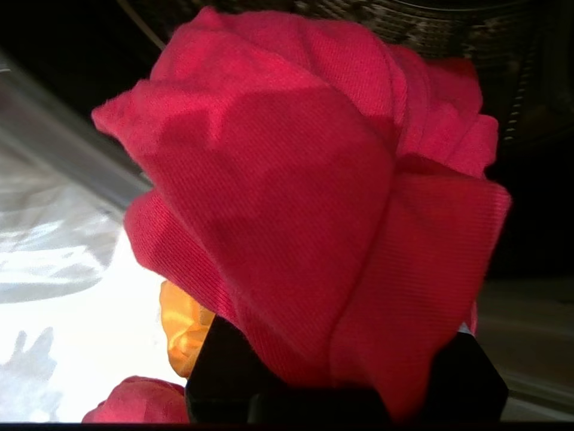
Q: Which is the closer of the two, the surface at (3, 99) or the surface at (104, 375)? Use a full sentence.
A: Looking at the surface at (3, 99) and the surface at (104, 375), the camera sits closer to the surface at (3, 99).
Q: In this picture, how far from the camera is the surface at (8, 317)? Use a full sentence.
A: The camera sees the surface at (8, 317) at a depth of 65.0 centimetres.
Q: Please tell me whether the surface at (3, 381) or the surface at (8, 110) is farther from the camera. Use a full sentence.
A: Looking at the surface at (3, 381) and the surface at (8, 110), the one further back is the surface at (3, 381).
